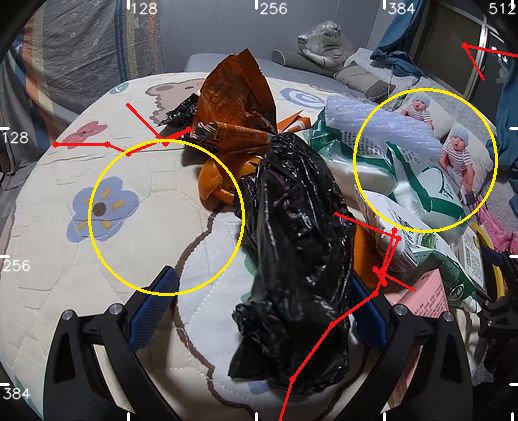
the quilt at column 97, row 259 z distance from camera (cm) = 10.6
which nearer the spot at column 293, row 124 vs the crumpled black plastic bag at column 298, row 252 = crumpled black plastic bag at column 298, row 252
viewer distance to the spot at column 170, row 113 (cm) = 22.1
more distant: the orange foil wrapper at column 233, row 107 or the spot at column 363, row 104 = spot at column 363, row 104
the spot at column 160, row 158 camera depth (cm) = 18.3
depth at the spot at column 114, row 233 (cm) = 12.3
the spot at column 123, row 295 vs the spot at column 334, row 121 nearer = spot at column 123, row 295
